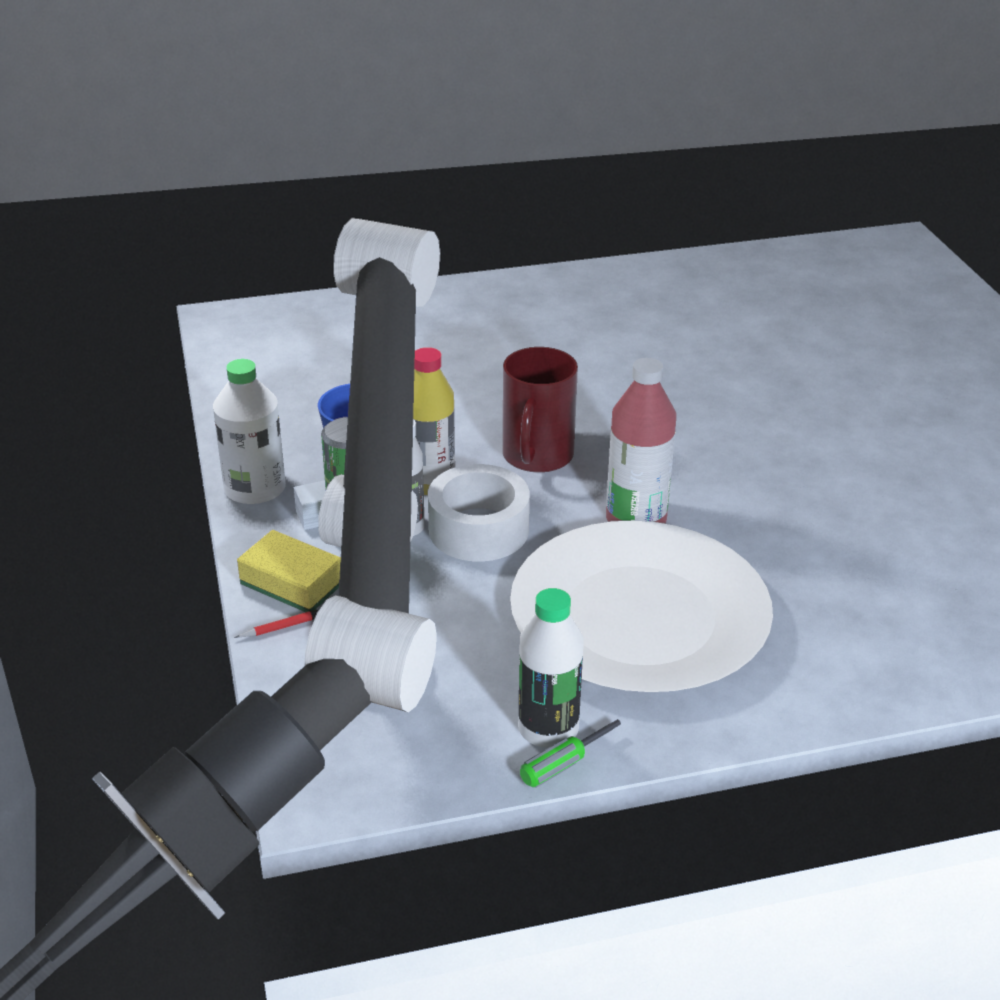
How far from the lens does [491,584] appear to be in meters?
1.470

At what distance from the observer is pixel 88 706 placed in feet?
8.304

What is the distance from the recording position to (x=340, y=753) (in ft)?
4.211

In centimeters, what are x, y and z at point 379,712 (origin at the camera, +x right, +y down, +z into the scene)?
(-11.0, 19.3, 132.4)

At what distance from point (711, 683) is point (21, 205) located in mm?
3328

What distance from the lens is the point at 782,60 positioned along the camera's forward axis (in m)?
4.367

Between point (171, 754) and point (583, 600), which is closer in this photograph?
point (171, 754)

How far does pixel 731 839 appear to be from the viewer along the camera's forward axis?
2303 mm

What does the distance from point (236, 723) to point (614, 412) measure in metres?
0.682

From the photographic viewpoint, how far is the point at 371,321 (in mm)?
1116

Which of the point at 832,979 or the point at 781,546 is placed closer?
the point at 832,979

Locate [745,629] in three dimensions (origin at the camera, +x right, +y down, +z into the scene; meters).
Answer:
(0.235, 0.124, 1.397)

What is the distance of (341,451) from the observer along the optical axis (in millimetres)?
1437

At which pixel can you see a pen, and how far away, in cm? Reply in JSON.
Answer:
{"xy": [280, 624], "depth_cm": 140.8}

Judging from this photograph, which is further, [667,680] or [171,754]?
[667,680]

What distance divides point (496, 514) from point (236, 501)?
0.298m

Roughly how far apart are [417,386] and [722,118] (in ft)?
10.475

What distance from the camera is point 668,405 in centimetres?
146.8
